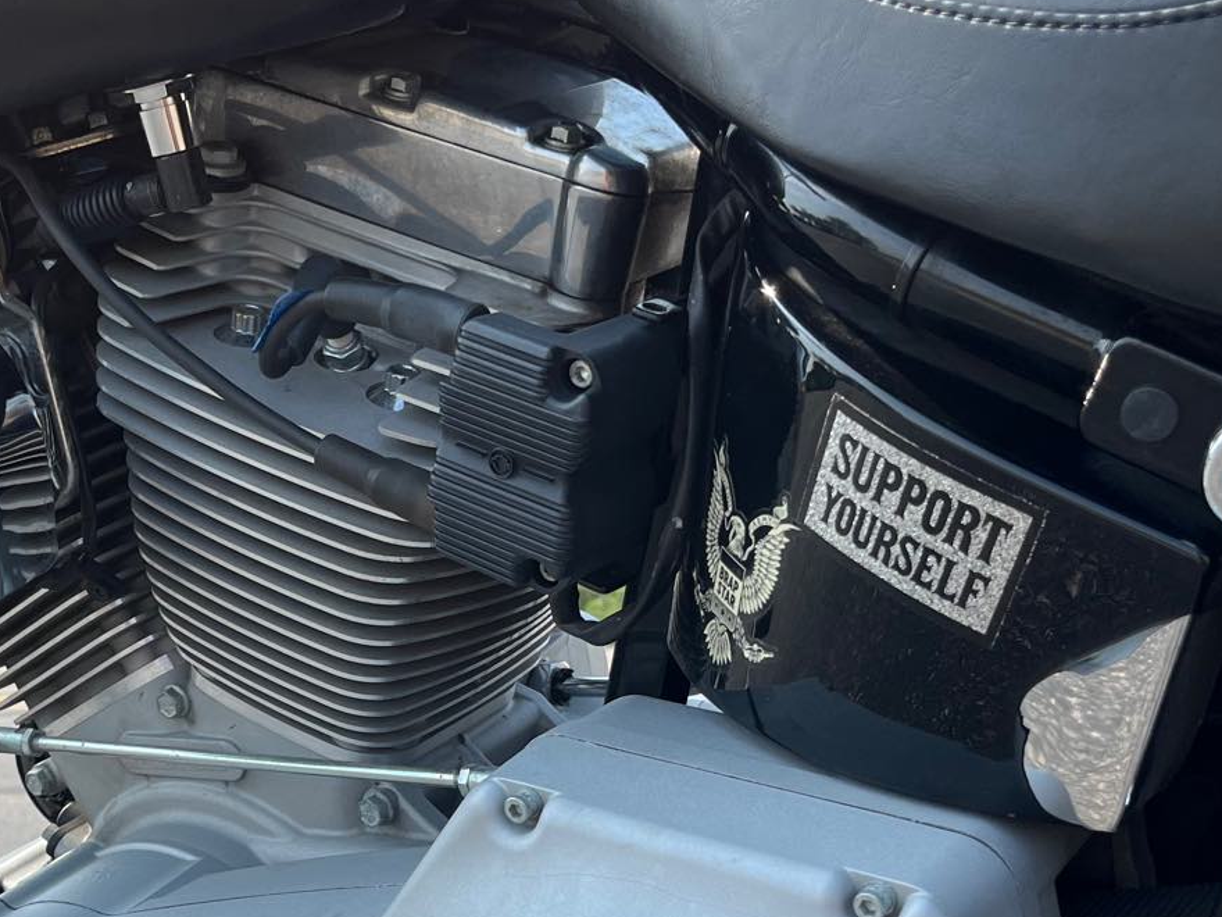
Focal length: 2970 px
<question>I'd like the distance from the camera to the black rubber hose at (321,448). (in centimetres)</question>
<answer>approx. 138.5 centimetres</answer>
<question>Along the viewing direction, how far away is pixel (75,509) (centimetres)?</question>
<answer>approx. 147.0 centimetres</answer>
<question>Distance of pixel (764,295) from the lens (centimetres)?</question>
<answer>approx. 124.2 centimetres</answer>
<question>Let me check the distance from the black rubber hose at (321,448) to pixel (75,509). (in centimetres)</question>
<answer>approx. 15.0 centimetres</answer>
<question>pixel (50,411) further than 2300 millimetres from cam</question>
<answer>no</answer>
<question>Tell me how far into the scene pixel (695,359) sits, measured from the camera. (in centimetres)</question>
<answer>approx. 130.1 centimetres</answer>
